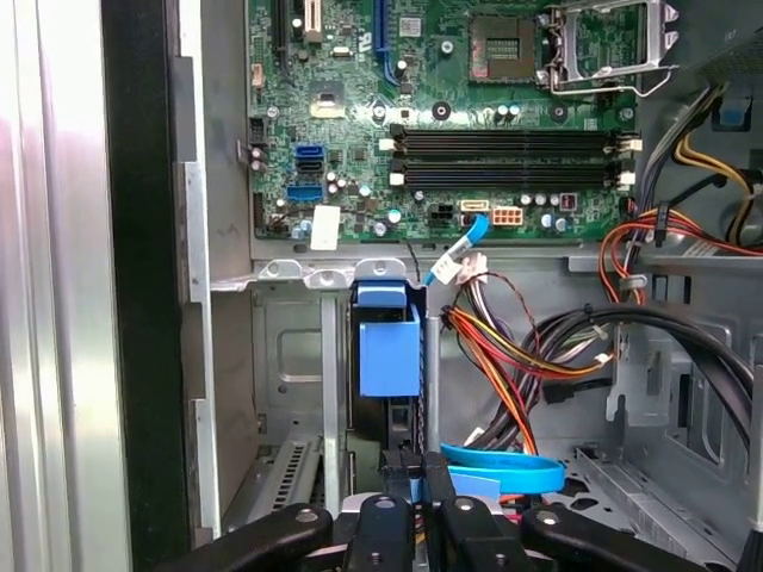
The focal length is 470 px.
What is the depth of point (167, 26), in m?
0.14
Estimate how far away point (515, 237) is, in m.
0.30
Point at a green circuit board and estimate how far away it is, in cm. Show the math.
Location: (332, 94)
Endpoints: (250, 120), (634, 120)
Size in the image = 634 - 250 = 384 px
True size: about 24.0 cm
Distance from the camera = focal length * true size / size in the image = 470 * 24.0 / 384 = 29.4 cm
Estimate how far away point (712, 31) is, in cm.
24.3
